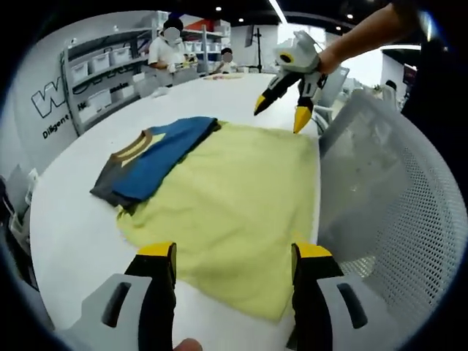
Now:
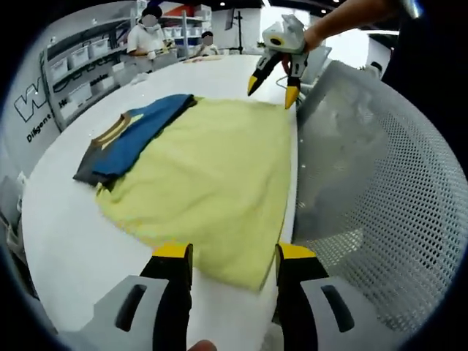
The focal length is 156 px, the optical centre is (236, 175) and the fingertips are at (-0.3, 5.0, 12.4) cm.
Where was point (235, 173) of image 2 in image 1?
[261, 209]
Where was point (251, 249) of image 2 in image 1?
[272, 284]
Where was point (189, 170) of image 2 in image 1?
[213, 201]
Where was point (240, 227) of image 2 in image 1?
[264, 263]
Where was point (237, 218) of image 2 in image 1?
[261, 254]
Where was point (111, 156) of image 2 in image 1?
[132, 176]
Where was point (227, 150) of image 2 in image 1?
[252, 183]
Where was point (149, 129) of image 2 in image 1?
[173, 153]
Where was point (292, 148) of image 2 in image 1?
[315, 182]
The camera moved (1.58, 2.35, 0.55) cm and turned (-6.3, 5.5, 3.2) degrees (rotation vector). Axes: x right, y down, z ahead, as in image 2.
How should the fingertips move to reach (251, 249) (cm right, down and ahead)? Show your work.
Match in image 1: (272, 284)
Lens distortion: too large to triangulate
Depth ≈ 13.5 cm
Right of the camera ≈ 1.3 cm
Down from the camera ≈ 7.0 cm
Offset = (right, down, depth) − fingertips = (1.3, 7.0, 13.5) − (-0.3, 5.0, 12.4) = (1.6, 2.0, 1.1) cm
Would the fingertips close on that exact spot? no
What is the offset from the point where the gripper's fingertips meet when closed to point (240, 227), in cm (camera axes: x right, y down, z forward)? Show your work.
Match in image 1: (264, 263)
Lens distortion: too large to triangulate
Depth ≈ 15.0 cm
Right of the camera ≈ 0.4 cm
Down from the camera ≈ 5.3 cm
Offset = (right, down, depth) − fingertips = (0.4, 5.3, 15.0) − (-0.3, 5.0, 12.4) = (0.7, 0.3, 2.6) cm
Would the fingertips close on that exact spot? no
